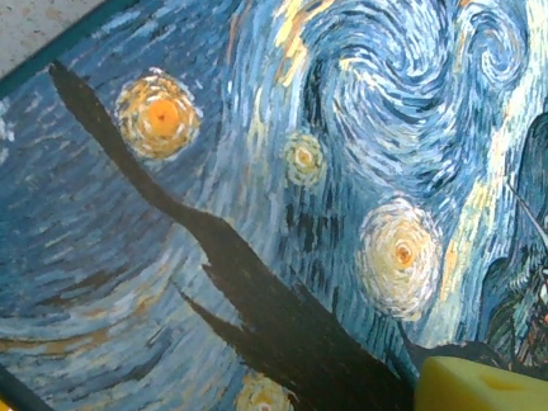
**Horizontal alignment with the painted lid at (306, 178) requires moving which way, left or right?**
right

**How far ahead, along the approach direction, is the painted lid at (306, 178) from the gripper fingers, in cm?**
1.0 cm

